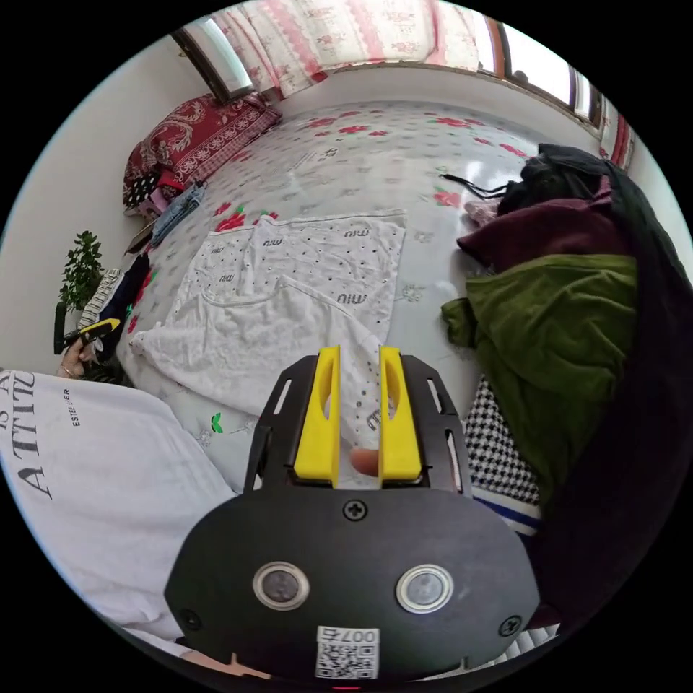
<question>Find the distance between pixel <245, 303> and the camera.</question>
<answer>About 44.8 cm</answer>
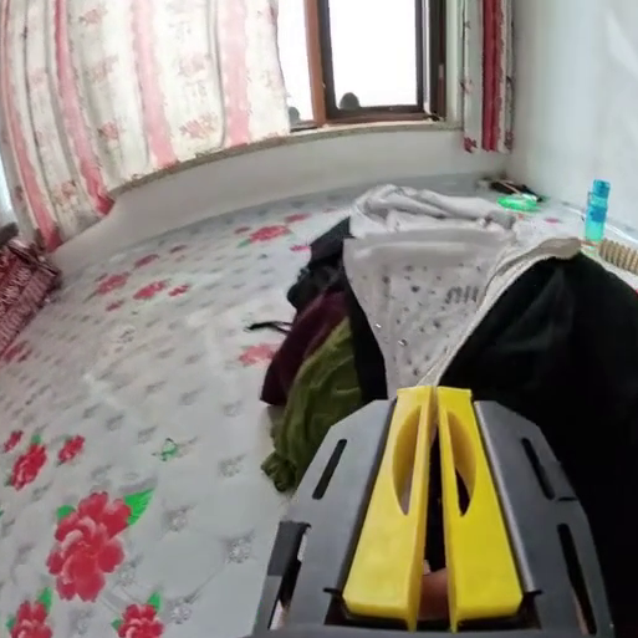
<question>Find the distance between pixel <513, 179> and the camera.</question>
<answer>About 224.6 cm</answer>
